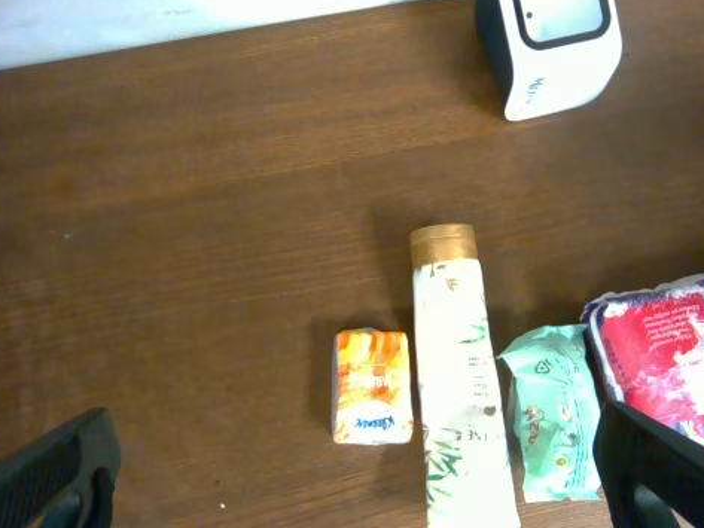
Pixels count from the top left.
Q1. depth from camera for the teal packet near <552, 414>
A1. 31 cm

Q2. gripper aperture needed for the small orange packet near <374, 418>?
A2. 5 cm

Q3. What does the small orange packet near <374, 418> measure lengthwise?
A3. 8 cm

